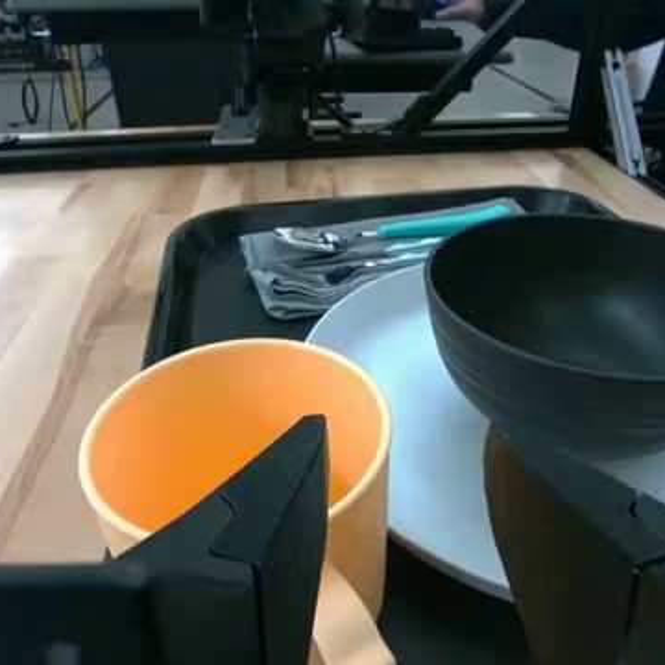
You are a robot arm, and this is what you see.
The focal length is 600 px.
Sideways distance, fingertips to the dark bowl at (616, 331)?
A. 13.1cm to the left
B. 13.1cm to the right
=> B.
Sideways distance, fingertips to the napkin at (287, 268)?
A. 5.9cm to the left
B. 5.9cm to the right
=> A.
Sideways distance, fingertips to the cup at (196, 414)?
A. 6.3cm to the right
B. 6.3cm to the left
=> B.
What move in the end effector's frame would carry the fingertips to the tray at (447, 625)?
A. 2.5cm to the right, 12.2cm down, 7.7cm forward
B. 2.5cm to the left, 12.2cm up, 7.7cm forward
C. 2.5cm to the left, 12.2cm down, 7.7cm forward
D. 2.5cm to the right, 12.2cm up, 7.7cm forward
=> A.
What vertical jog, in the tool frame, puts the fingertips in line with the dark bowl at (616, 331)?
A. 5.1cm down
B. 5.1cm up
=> A.
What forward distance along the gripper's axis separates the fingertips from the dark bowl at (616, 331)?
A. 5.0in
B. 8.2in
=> B.
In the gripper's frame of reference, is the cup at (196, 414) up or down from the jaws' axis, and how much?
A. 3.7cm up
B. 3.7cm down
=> B.
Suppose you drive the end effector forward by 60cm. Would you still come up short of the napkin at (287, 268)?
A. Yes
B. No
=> B.
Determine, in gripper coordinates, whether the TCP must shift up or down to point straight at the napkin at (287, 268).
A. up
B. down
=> B.
